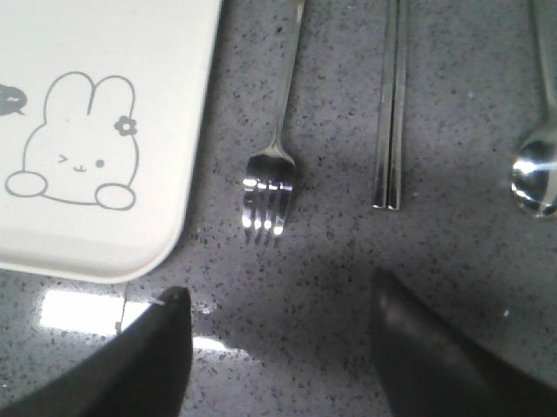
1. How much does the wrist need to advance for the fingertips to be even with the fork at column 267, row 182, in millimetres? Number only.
108
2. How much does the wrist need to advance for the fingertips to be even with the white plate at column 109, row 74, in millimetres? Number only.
141
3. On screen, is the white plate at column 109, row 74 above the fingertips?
yes
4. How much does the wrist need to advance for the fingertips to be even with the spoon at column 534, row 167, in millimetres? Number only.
114
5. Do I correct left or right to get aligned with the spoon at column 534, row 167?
right
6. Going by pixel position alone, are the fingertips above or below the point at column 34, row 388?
above
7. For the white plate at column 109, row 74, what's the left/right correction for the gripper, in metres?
left 0.093
